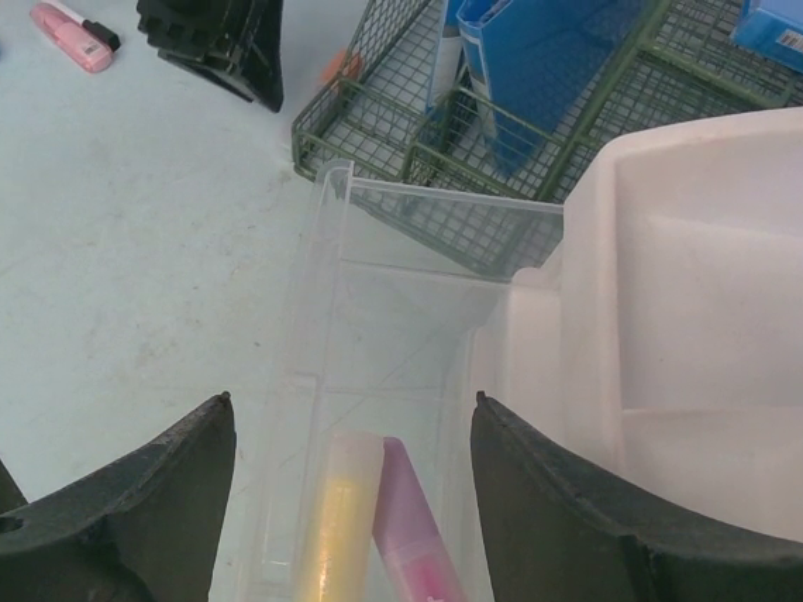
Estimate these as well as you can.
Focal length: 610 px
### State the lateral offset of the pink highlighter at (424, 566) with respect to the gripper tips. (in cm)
right by 2.5

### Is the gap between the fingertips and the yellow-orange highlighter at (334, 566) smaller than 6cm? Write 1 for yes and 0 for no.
0

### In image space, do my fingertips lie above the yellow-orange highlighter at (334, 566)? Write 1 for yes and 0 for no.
1

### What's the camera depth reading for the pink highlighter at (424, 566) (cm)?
21.5

